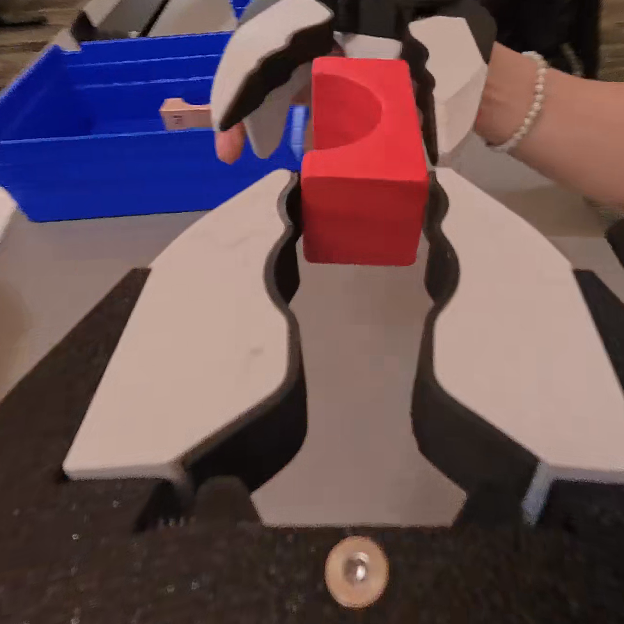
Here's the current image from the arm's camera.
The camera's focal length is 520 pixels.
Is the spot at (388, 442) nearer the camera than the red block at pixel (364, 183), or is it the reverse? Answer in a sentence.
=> It's the red block at pixel (364, 183).
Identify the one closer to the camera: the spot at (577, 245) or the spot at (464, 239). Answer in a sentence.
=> The spot at (464, 239) is nearer.
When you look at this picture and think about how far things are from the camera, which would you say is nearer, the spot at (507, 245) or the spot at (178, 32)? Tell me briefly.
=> The spot at (507, 245).
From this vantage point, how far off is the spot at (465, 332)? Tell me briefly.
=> About 0.080 metres.
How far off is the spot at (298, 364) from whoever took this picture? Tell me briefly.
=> Around 0.078 metres.
